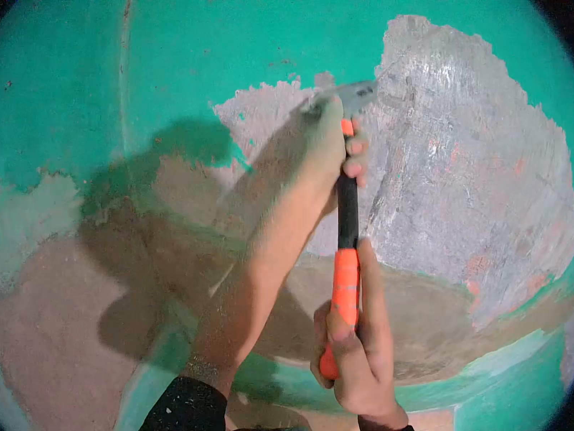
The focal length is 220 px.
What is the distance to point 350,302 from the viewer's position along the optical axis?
16.6 centimetres

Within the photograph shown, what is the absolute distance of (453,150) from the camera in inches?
9.85

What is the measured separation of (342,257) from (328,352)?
0.08 m

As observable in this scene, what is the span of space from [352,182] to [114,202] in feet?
1.45

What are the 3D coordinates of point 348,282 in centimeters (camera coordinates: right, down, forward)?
(5.1, 5.4, 17.2)

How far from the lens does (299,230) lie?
219 mm

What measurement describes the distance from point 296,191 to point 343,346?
13.8 cm

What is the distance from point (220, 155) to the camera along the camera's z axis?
1.087 ft

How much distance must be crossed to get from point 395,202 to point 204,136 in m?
0.32

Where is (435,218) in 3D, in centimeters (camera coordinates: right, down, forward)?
(25.3, 0.2, 31.5)

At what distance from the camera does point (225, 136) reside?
0.31 meters

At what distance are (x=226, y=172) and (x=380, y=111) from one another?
9.93 inches

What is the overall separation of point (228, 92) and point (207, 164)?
124 mm

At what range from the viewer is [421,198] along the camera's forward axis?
305 millimetres

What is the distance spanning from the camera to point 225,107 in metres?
0.29

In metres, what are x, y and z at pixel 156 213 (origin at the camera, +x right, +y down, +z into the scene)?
(-0.284, -0.006, 0.423)

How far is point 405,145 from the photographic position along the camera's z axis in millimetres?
270

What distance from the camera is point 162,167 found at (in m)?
0.36
